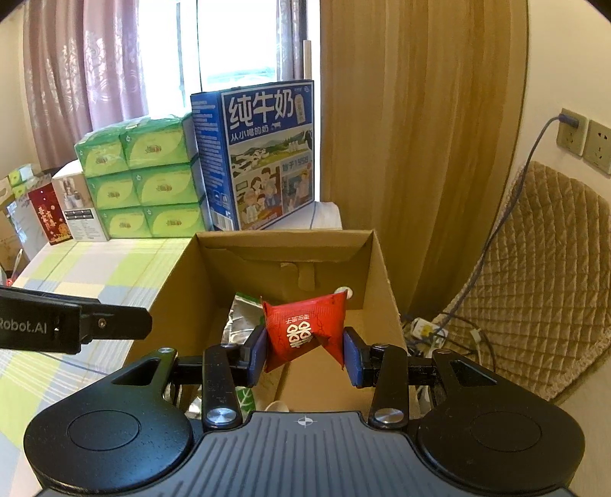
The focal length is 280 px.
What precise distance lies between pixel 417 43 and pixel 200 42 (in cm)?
133.3

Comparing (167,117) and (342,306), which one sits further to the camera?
(167,117)

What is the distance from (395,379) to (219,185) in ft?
1.546

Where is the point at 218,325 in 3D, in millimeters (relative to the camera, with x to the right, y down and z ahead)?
(-117, 84, 372)

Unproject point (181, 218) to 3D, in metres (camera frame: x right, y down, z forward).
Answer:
(-0.243, -0.090, 0.522)

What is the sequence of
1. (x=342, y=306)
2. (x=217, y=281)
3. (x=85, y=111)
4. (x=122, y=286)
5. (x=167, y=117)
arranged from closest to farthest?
(x=342, y=306)
(x=217, y=281)
(x=167, y=117)
(x=122, y=286)
(x=85, y=111)

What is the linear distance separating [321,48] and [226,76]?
1.177 m

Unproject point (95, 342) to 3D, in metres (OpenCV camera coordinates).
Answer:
(-0.324, 0.121, 0.345)

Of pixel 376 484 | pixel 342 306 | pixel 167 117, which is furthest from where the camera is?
pixel 167 117

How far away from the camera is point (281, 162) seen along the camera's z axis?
0.524 meters

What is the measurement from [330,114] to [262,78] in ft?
3.653

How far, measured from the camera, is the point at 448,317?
28.63 inches

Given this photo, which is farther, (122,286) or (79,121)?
(79,121)

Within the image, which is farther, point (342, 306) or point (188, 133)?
point (188, 133)

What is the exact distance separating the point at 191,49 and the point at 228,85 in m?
0.322

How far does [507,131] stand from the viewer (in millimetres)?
520

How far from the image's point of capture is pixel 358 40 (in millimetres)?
425

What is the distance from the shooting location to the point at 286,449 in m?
0.047

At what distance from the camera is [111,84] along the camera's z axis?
1.046 m

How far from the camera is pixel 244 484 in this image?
0.122 ft

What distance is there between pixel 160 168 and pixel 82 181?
215 millimetres

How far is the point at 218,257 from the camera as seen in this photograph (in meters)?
0.341

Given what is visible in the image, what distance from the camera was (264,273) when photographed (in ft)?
1.161
